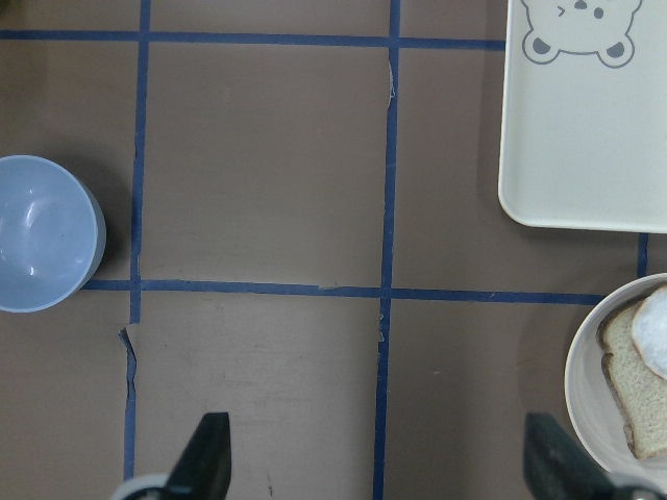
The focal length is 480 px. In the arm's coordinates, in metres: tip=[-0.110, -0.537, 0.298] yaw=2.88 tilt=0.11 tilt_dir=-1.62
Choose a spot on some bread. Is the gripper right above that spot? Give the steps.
Bread: at (638, 390)
Going straight down, the gripper lands at: (357, 312)
Error right in the image: about 0.257 m
Error up in the image: about -0.071 m
Image right, in the arm's axes = (cos(yaw), sin(yaw)) = (cos(2.88), sin(2.88)) = (-0.966, 0.259)
Image up, in the arm's axes = (-sin(yaw), cos(yaw)) = (-0.259, -0.966)
Move = error right * image right + error up * image up = 0.257 * (-0.966, 0.259) + (-0.071) * (-0.259, -0.966) = (-0.230, 0.135) m
Goal = tip + move = (-0.110, -0.537) + (-0.230, 0.135) = (-0.340, -0.402) m
Distance to move = sqrt((-0.230)^2 + 0.135^2) = 0.267 m
Lined up (within 0.02 m)? 0.267 >= 0.02, so no
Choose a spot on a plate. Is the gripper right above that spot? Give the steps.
Plate: at (594, 411)
Going straight down, the gripper lands at: (357, 312)
Error right in the image: about 0.221 m
Error up in the image: about -0.094 m
Image right, in the arm's axes = (cos(yaw), sin(yaw)) = (cos(2.88), sin(2.88)) = (-0.966, 0.259)
Image up, in the arm's axes = (-sin(yaw), cos(yaw)) = (-0.259, -0.966)
Move = error right * image right + error up * image up = 0.221 * (-0.966, 0.259) + (-0.094) * (-0.259, -0.966) = (-0.189, 0.148) m
Goal = tip + move = (-0.110, -0.537) + (-0.189, 0.148) = (-0.299, -0.389) m
Distance to move = sqrt((-0.189)^2 + 0.148^2) = 0.240 m
Lined up (within 0.02 m)? 0.240 >= 0.02, so no
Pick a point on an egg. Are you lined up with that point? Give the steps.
Egg: at (649, 322)
Going straight down, the gripper lands at: (357, 312)
Error right in the image: about 0.264 m
Error up in the image: about -0.008 m
Image right, in the arm's axes = (cos(yaw), sin(yaw)) = (cos(2.88), sin(2.88)) = (-0.966, 0.259)
Image up, in the arm's axes = (-sin(yaw), cos(yaw)) = (-0.259, -0.966)
Move = error right * image right + error up * image up = 0.264 * (-0.966, 0.259) + (-0.008) * (-0.259, -0.966) = (-0.253, 0.076) m
Goal = tip + move = (-0.110, -0.537) + (-0.253, 0.076) = (-0.363, -0.461) m
Distance to move = sqrt((-0.253)^2 + 0.076^2) = 0.264 m
Lined up (within 0.02 m)? 0.264 >= 0.02, so no
